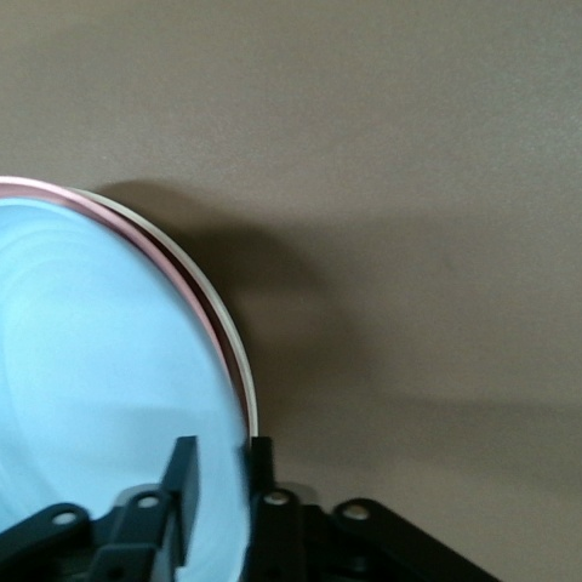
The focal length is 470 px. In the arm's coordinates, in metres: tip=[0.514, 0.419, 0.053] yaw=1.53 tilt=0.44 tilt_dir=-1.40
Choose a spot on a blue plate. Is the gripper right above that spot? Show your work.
Blue plate: pixel (68, 364)
Where the gripper would land: (272, 407)
Offset right in the image ≈ -0.090 m
Offset up in the image ≈ 0.017 m
Image right, in the arm's axes = (cos(yaw), sin(yaw)) = (cos(1.53), sin(1.53)) = (0.041, 0.999)
Image up, in the arm's axes = (-sin(yaw), cos(yaw)) = (-0.999, 0.041)
Move = offset right × image right + offset up × image up = -0.090 × (0.041, 0.999) + 0.017 × (-0.999, 0.041) = (-0.021, -0.089) m
Goal = tip + move = (0.514, 0.419) + (-0.021, -0.089) = (0.493, 0.330) m
Length of the move = √((-0.021)² + (-0.089)²) = 0.091 m
Lined up (within 0.02 m)? 0.091 ≥ 0.02, so no
